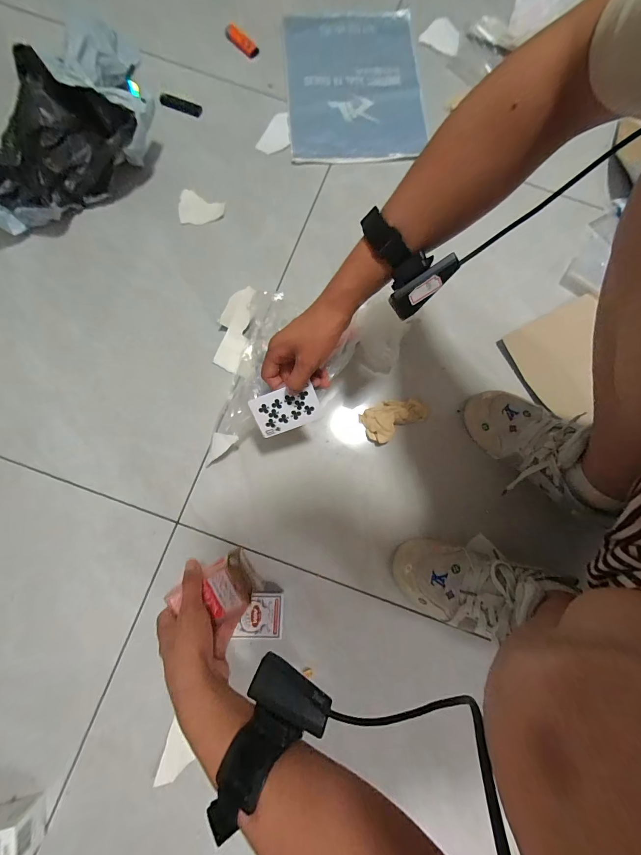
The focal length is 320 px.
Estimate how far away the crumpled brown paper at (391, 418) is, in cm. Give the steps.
Edges: (366, 435), (424, 406)
Physical size ≈ 10.6 cm
Apparent size = √((424 − 366)² + (435 − 406)²) = 65 px
Depth = focal length × physical size ÷ apparent size = 320 × 10.6 ÷ 65 = 52.2 cm
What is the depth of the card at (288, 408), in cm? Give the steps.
Edges: (255, 420), (318, 398)
Physical size ≈ 8.7 cm
Apparent size = √((318 − 255)² + (420 − 398)²) = 67 px
Depth = focal length × physical size ÷ apparent size = 320 × 8.7 ÷ 67 = 41.6 cm
